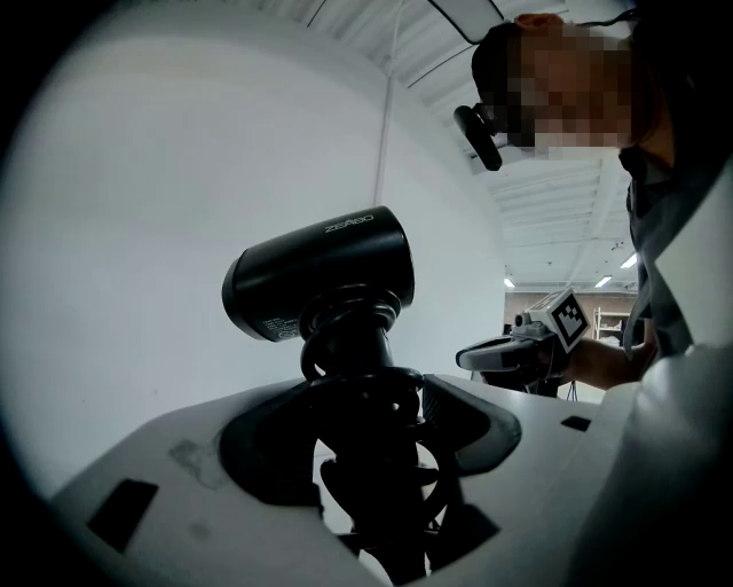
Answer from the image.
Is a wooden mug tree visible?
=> No.
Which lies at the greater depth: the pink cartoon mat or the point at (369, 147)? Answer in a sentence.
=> I can't see the pink cartoon mat here.
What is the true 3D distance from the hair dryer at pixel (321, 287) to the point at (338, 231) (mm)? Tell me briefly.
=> 37 mm
